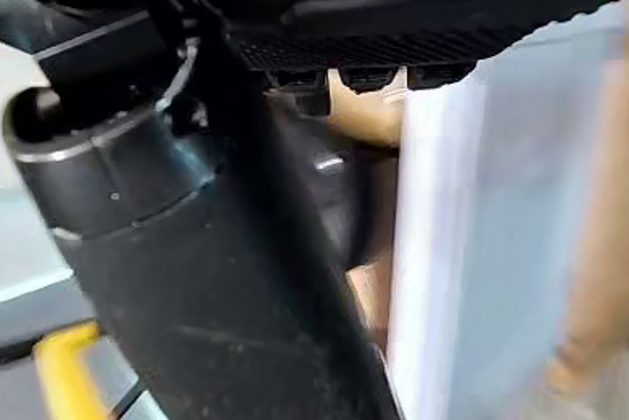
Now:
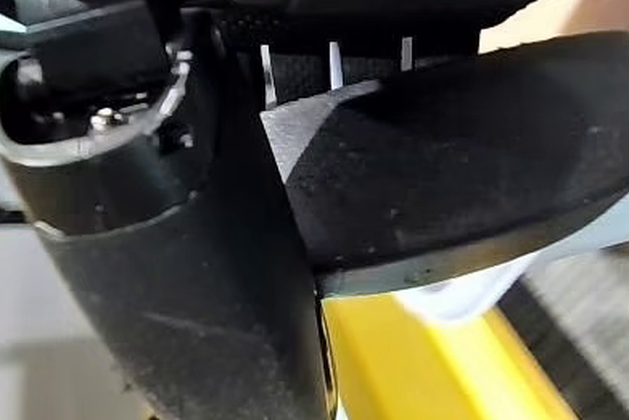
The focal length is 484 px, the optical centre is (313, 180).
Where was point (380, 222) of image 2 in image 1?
moved
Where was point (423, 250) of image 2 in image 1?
moved
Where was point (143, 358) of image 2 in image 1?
on the gripper
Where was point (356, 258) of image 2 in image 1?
moved
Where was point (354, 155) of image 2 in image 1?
moved
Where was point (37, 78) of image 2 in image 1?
on the gripper
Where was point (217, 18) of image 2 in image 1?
on the gripper
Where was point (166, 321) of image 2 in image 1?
on the gripper
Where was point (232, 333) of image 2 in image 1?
on the gripper
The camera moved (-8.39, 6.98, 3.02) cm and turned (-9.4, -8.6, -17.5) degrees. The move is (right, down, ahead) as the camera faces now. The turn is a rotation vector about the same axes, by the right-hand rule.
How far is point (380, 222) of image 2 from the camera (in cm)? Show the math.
In image 1: it moved, so can't triangulate
Estimated depth: about 10.5 cm
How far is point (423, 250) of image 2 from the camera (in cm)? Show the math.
In image 1: it moved, so can't triangulate
Estimated depth: about 10.6 cm
